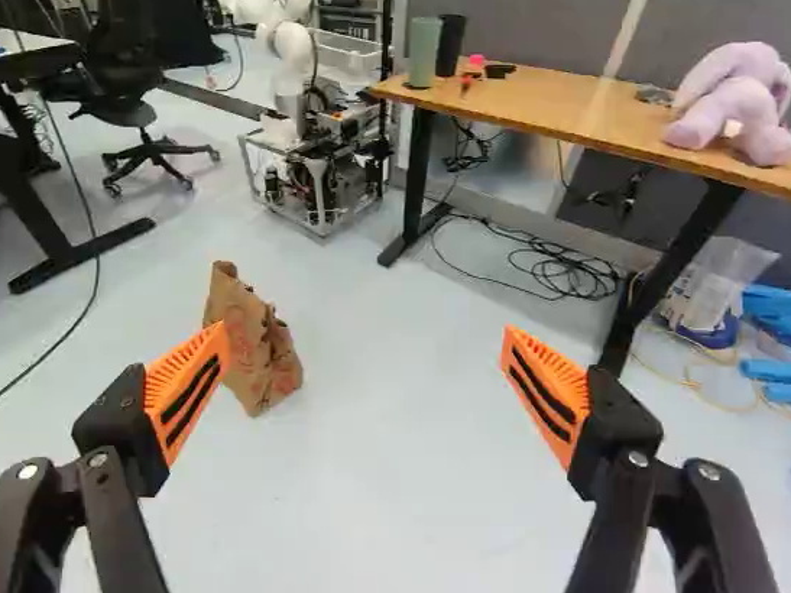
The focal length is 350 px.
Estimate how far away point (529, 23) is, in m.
1.228
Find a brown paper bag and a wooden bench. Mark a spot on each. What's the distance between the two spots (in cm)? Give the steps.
Brown paper bag: pixel (262, 360), depth ≈ 91.2 cm
Wooden bench: pixel (556, 113), depth ≈ 89.9 cm
Gap in the image plane ≈ 100.5 cm
Depth gap = 91.2 − 89.9 = 1.3 cm
Total distance = √(gap in the image plane² + depth gap²) = √(100.5² + 1.3²) = 100.5 cm
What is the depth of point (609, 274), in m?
1.425
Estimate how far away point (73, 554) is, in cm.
75.0
